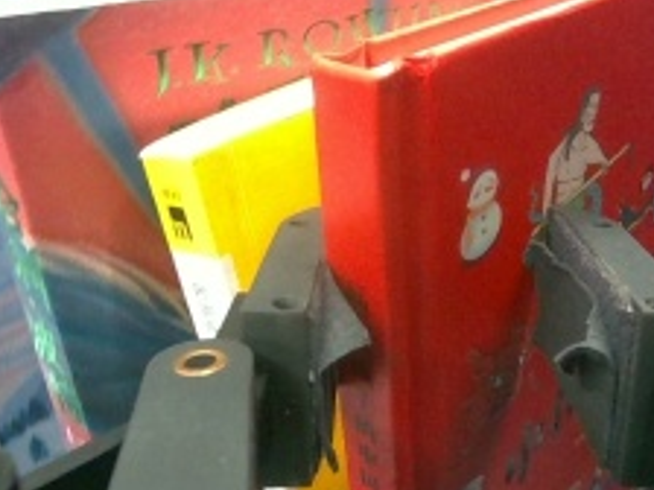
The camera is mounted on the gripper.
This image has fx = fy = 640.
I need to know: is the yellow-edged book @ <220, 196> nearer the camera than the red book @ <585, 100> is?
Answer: No.
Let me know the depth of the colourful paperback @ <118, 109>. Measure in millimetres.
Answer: 122 millimetres.
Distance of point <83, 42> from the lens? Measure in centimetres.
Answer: 11 centimetres.
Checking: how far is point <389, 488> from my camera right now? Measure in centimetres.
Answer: 9 centimetres.
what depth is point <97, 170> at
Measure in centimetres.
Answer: 12 centimetres.
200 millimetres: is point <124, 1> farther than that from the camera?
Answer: No.
